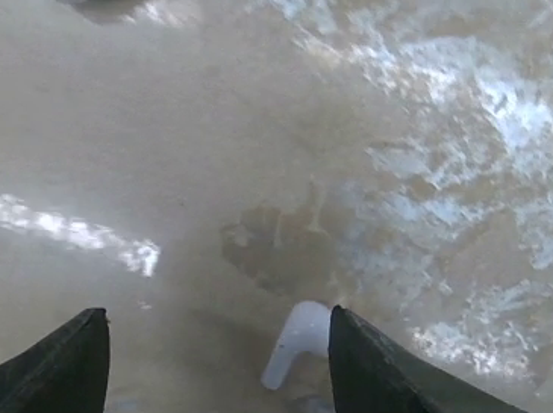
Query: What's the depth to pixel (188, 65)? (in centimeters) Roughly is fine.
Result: Estimated at 17 centimeters.
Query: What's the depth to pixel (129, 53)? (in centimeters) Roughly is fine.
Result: Estimated at 17 centimeters.
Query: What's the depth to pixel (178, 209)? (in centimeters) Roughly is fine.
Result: Estimated at 18 centimeters.
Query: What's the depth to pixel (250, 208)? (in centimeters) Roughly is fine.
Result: Estimated at 17 centimeters.
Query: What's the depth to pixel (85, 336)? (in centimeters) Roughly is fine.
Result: Estimated at 12 centimeters.
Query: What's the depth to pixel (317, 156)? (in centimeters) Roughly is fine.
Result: Estimated at 17 centimeters.
